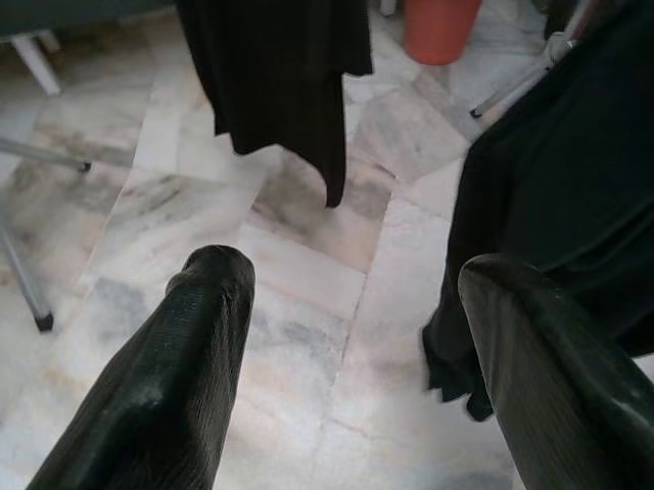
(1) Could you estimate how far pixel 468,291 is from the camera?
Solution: 4 inches
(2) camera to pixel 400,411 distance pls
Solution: 29 inches
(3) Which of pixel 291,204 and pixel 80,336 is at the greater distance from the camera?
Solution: pixel 291,204
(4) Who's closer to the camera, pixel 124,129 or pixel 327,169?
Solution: pixel 327,169
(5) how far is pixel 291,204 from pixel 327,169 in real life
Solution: 8 inches
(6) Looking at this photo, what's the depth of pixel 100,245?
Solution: 36 inches
